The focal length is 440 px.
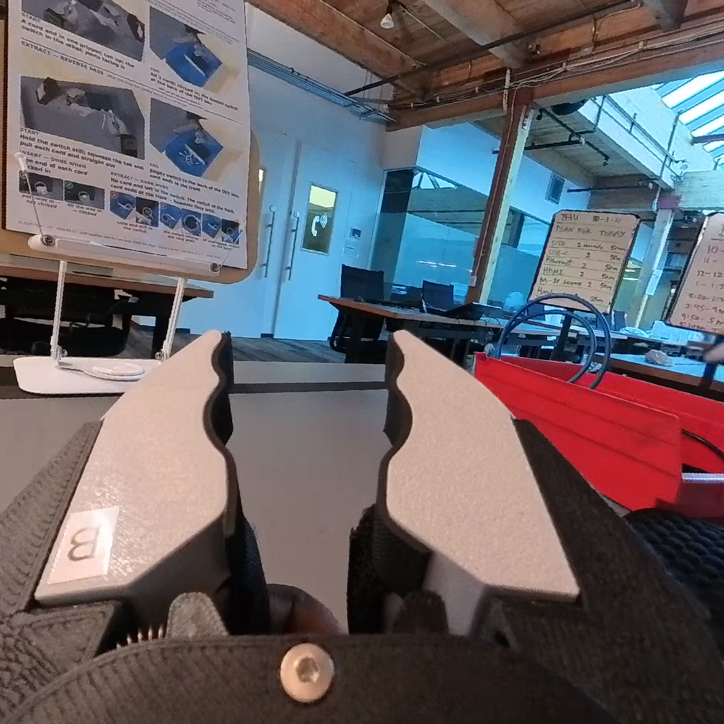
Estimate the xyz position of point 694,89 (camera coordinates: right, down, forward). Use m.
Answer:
(3.534, -2.958, 5.395)

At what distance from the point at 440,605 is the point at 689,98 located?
7.144 metres

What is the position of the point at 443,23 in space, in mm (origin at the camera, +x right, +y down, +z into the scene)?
(729, -3293, 4522)

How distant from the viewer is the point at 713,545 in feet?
1.220

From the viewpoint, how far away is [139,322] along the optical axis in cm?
463.1

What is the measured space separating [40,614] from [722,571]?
0.411m

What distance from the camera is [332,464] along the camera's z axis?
1.369 feet

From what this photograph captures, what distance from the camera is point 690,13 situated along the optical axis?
12.524 ft

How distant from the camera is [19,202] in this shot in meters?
0.422

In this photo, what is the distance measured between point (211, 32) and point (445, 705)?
2.476 ft

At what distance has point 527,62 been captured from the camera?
470.2 centimetres

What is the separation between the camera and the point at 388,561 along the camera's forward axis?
0.245 feet

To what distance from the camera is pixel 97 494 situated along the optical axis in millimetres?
70

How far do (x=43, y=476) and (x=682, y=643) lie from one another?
98 mm

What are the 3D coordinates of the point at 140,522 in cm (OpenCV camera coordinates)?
(-3.6, 2.6, 6.6)

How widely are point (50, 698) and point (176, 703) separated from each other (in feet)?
0.045

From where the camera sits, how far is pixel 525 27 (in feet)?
14.603
